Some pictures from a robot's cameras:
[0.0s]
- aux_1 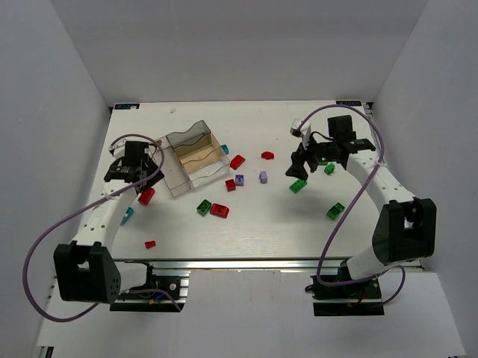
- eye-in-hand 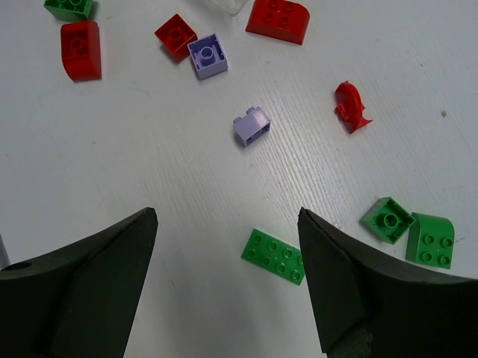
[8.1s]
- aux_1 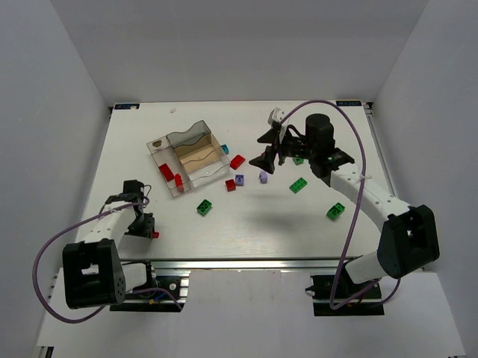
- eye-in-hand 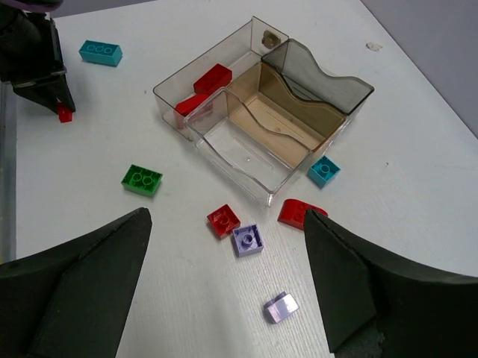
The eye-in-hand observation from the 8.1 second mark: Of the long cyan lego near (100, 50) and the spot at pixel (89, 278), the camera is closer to the spot at pixel (89, 278).
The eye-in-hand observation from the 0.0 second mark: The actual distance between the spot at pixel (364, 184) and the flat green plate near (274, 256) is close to 4.6 inches.
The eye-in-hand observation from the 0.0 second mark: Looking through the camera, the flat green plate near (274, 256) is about 11.3 inches away.
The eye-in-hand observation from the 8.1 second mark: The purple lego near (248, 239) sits 14.9 inches from the camera.
